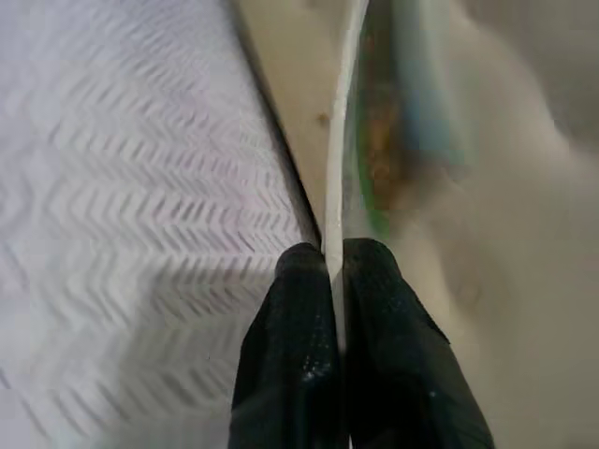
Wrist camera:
The distance between the camera and the point at column 345, row 355 comes out to 68 mm.
Between the point at column 345, row 355 and the point at column 300, row 283, the distance is 15 mm.
distance from the point at column 325, row 297 to the point at column 317, row 291 is roughly 2 mm
The z-distance from the camera to the point at column 300, row 283 is 72 mm.
